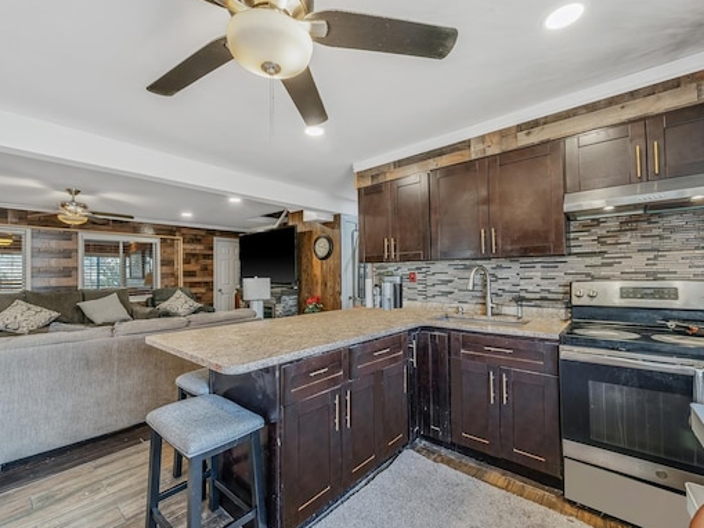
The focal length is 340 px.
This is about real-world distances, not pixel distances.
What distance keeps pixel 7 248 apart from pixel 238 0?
6.71 metres

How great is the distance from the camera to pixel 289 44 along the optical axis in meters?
1.16

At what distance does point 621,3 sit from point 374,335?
198 centimetres

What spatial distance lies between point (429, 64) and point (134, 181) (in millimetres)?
3707

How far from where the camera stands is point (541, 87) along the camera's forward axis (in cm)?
231

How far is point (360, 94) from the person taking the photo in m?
2.29

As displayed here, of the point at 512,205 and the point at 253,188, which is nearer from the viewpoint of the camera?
the point at 512,205

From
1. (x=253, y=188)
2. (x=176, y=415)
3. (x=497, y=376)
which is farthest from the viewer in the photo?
(x=253, y=188)

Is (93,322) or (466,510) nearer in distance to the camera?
(466,510)

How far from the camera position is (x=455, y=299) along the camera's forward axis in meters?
3.15

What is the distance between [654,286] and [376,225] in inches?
82.7

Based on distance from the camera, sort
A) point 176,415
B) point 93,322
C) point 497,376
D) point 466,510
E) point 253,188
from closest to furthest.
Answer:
point 176,415, point 466,510, point 497,376, point 253,188, point 93,322

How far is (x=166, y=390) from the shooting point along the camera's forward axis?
2986 millimetres

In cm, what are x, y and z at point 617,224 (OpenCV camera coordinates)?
(180, -27, 242)

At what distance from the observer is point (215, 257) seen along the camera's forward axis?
313 inches

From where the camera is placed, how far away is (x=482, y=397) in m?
2.33

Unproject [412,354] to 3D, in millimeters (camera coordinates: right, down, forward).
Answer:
(441, 669, 2547)

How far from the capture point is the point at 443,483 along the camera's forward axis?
84.3 inches

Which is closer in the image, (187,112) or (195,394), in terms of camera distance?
(195,394)

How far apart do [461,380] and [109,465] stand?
2511 mm

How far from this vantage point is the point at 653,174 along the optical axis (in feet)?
6.92

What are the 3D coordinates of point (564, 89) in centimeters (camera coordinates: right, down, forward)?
(141, -116, 234)

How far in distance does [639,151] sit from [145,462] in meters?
3.81
